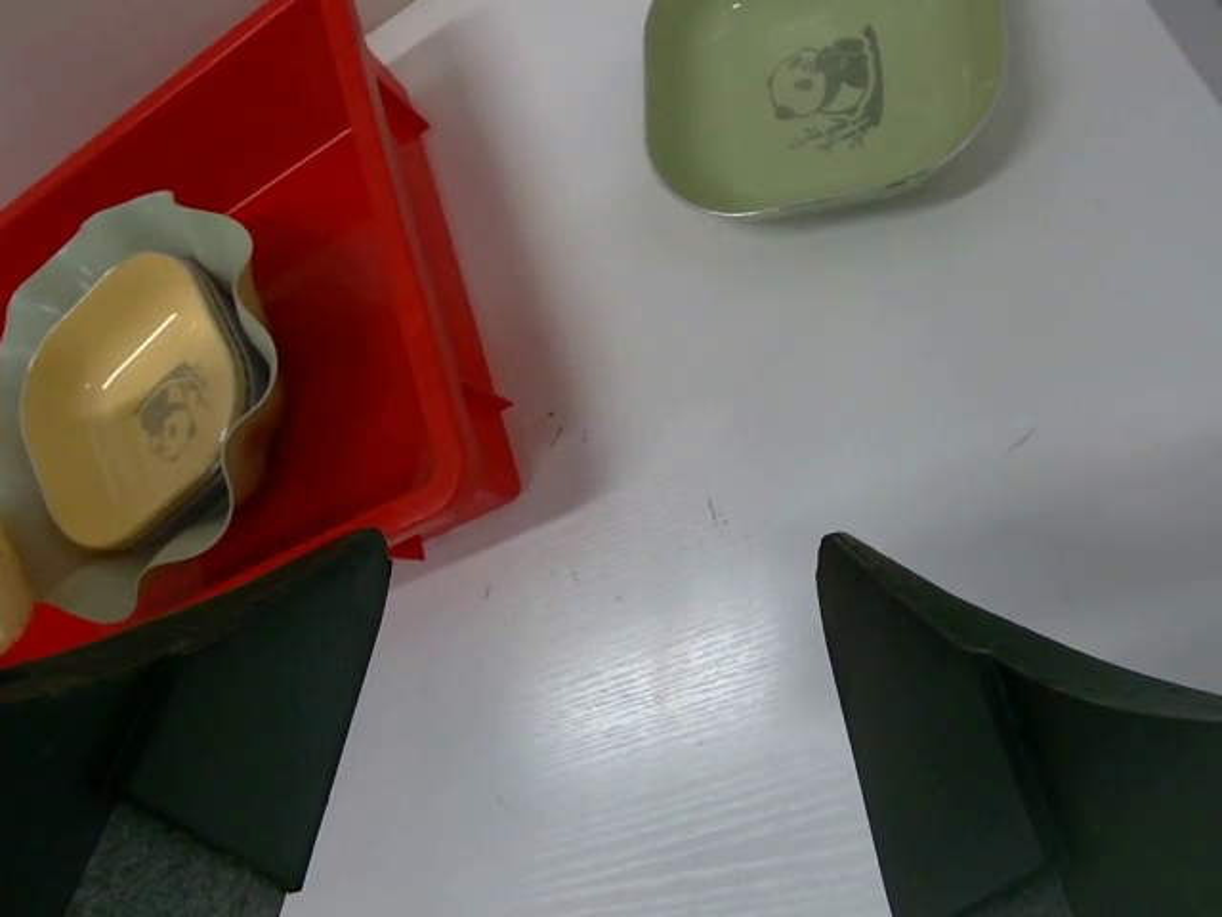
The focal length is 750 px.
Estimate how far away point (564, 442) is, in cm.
35.6
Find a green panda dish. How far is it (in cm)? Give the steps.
Pixel: (787, 106)
Edge pixels: (646, 108), (991, 108)
Size in pixels = 991 - 646 = 345 px
Actual size ≈ 14.3 cm
Depth = focal length · actual size / size in pixels = 750 · 14.3 / 345 = 31.1 cm
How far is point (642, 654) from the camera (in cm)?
32.2
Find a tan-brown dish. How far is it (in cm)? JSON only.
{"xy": [138, 383], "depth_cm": 43.7}
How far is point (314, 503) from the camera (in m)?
0.41
